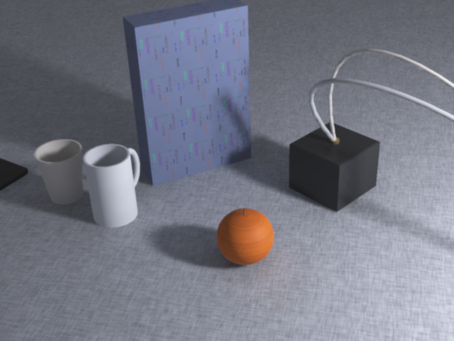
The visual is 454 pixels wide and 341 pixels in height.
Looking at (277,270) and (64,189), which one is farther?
(64,189)

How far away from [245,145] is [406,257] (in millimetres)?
360

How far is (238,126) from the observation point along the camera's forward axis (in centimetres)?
115.8

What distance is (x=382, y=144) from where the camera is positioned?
122.6 cm

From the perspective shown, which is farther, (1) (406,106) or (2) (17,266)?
(1) (406,106)

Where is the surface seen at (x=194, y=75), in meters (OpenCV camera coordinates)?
(-0.052, -0.151, 1.073)

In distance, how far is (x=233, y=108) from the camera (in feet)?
3.73

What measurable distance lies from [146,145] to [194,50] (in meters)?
0.18

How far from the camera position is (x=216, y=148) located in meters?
1.16

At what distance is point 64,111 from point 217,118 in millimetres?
413

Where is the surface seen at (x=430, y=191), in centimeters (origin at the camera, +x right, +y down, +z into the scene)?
(33.2, 3.4, 109.3)

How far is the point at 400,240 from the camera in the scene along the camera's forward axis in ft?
3.24

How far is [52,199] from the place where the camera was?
1.11m

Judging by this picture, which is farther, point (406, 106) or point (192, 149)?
point (406, 106)

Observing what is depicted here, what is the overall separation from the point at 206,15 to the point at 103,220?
35.3cm

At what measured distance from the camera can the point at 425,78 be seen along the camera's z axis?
1458mm

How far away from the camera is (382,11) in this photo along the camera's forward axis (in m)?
1.83
